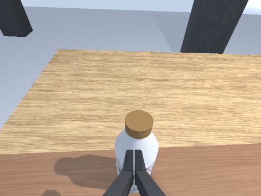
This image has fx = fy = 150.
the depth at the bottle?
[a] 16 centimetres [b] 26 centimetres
[a] 16 centimetres
